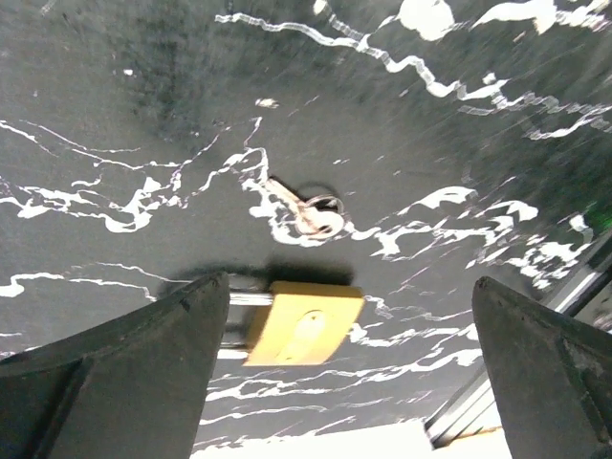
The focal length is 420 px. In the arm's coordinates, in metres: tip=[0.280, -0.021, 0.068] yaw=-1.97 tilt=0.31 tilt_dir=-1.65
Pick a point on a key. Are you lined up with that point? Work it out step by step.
Key: at (319, 222)
Spot straight below the gripper: (317, 196)
Offset right in the picture ≈ 0.000 m
Offset up in the picture ≈ -0.015 m
Picture right, in the arm's axes = (cos(yaw), sin(yaw)) = (cos(-1.97), sin(-1.97)) = (-0.389, -0.921)
Picture up, in the arm's axes = (-sin(yaw), cos(yaw)) = (0.921, -0.389)
Move = offset right × picture right + offset up × picture up = 0.000 × (-0.389, -0.921) + (-0.015) × (0.921, -0.389) = (-0.014, 0.006) m
New position = tip + move = (0.280, -0.021) + (-0.014, 0.006) = (0.266, -0.015) m
Distance to move = √((-0.014)² + 0.006²) = 0.015 m
Lined up (within 0.02 m)? 0.015 < 0.02, so yes
